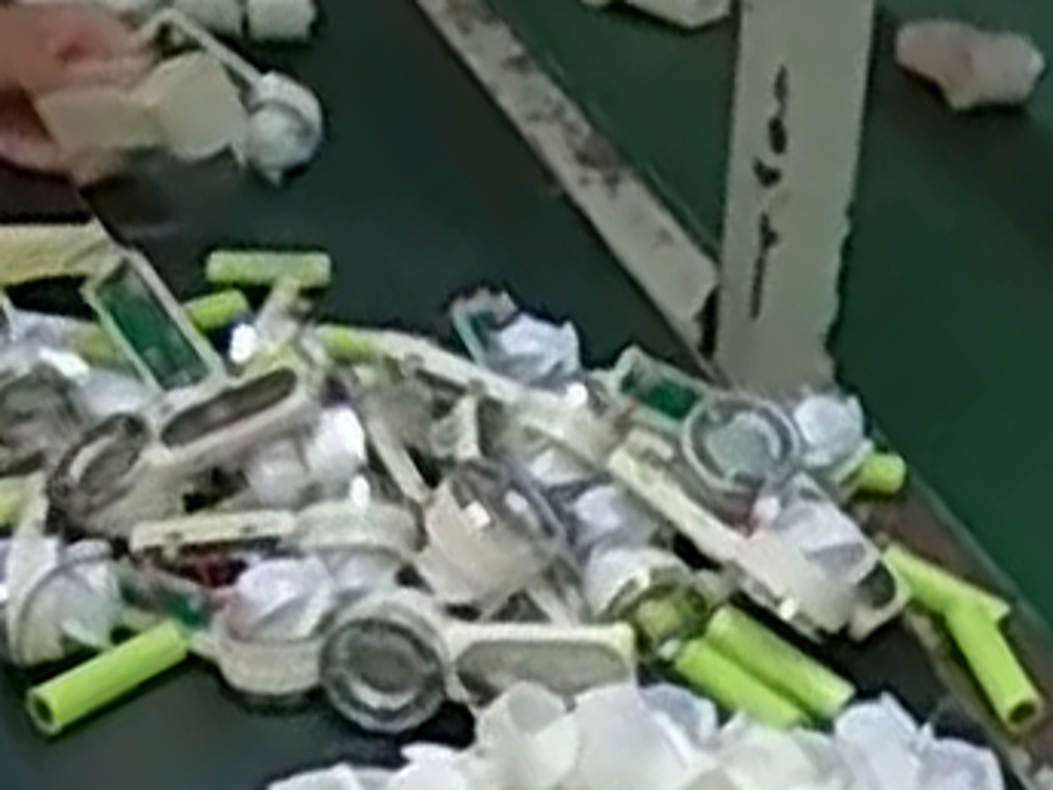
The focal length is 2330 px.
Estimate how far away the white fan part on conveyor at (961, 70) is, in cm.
129.0
